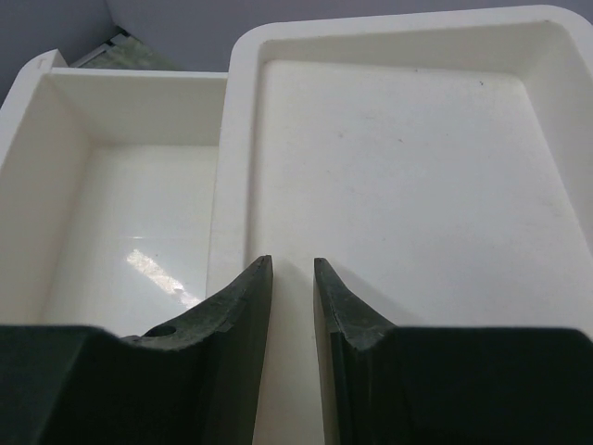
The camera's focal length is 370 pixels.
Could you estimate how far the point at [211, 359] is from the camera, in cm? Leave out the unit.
6.5
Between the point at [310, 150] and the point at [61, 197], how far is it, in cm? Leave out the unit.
17.4
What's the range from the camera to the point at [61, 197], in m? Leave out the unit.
0.240
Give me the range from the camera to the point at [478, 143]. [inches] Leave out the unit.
7.8
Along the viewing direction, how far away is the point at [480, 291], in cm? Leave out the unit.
16.5
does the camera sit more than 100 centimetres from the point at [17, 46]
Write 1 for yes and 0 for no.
0
